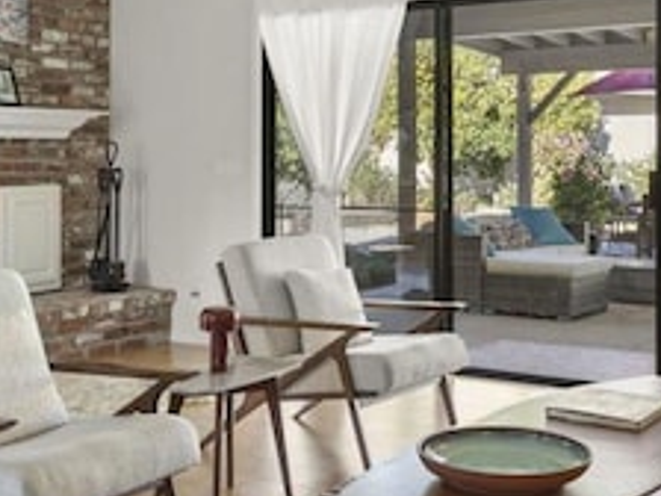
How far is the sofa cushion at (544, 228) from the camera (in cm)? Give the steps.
Opposite edges: (512, 206), (577, 242)
True size ≈ 37.6 cm
Size in the image = √((577 − 512)² + (242 − 206)²) = 74 px
Focal length ≈ 1080 px
Depth = focal length × true size ÷ size in the image = 1080 × 37.6 ÷ 74 = 548.8 cm
